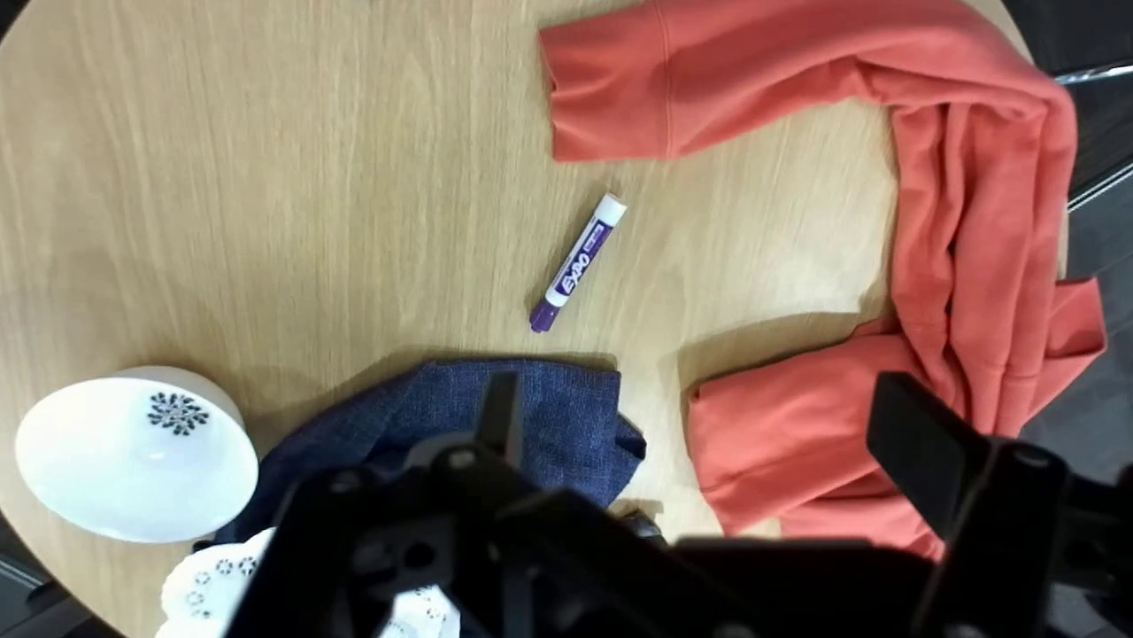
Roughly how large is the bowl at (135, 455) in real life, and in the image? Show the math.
Real size: about 14.9 cm
Opposite edges: (30, 489), (244, 431)
Apparent size = sqrt((244 - 30)^2 + (489 - 431)^2) = 222 px
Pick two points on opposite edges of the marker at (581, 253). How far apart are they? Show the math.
Real size: about 11.7 cm
Opposite edges: (533, 330), (617, 199)
Apparent size = sqrt((617 - 533)^2 + (330 - 199)^2) = 156 px
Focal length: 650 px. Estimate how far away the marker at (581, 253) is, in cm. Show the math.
Depth = focal length * real size / apparent size = 650 * 11.7 / 156 = 48.7 cm
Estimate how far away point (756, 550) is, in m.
0.095
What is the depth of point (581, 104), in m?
0.424
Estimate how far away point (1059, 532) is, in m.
0.090
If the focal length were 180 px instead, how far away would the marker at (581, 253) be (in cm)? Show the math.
Depth = focal length * real size / apparent size = 180 * 11.7 / 156 = 13.5 cm
